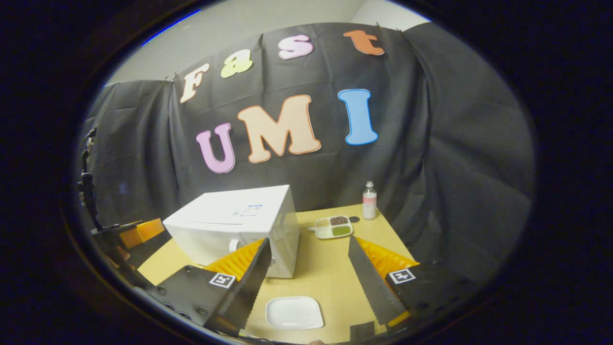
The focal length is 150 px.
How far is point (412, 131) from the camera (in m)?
0.64
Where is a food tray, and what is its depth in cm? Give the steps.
Position in the image: (334, 226)
Edges: (313, 230), (352, 225)
Apparent span = sqrt((352 - 313)^2 + (230 - 225)^2) = 39 px
True span ≈ 16.7 cm
Distance from the camera = focal length * true span / apparent span = 150 * 16.7 / 39 = 64.2 cm
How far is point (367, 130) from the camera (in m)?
0.67
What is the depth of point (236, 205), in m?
0.44
